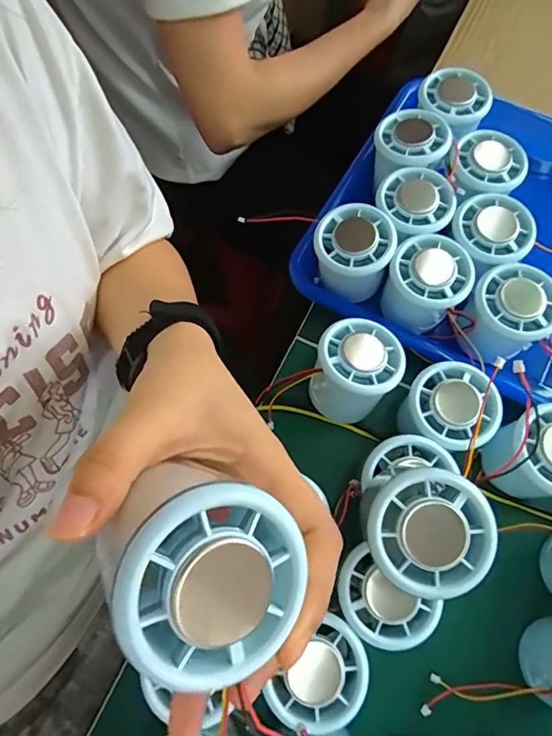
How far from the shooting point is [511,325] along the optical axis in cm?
31.5

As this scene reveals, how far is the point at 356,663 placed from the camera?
256mm

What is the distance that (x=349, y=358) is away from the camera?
0.995ft

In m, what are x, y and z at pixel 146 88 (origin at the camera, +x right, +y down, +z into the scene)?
(-0.143, -0.309, 0.526)

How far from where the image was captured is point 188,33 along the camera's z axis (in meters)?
0.370

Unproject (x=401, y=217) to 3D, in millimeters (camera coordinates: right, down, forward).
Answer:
(90, -108, 341)

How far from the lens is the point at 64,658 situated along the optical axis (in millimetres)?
412

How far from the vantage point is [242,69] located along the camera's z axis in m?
0.405

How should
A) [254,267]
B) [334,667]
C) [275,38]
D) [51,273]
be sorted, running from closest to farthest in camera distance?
[334,667] < [51,273] < [275,38] < [254,267]

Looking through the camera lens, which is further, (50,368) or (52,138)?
(50,368)

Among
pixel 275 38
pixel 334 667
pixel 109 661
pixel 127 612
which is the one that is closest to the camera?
pixel 127 612

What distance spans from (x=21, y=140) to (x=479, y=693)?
15.74 inches

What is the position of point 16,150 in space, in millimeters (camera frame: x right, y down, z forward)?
(-132, -111, 242)

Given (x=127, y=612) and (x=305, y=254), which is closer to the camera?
(x=127, y=612)

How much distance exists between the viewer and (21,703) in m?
0.404

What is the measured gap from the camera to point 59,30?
25.7 cm

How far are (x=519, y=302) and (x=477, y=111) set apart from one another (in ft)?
0.551

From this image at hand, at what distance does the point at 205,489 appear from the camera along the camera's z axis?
136mm

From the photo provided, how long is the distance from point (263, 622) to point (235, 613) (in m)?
0.139

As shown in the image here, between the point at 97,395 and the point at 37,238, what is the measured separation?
0.169 m

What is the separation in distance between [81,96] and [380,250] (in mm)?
211

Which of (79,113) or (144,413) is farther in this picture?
(79,113)

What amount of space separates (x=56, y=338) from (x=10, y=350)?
3.6 cm
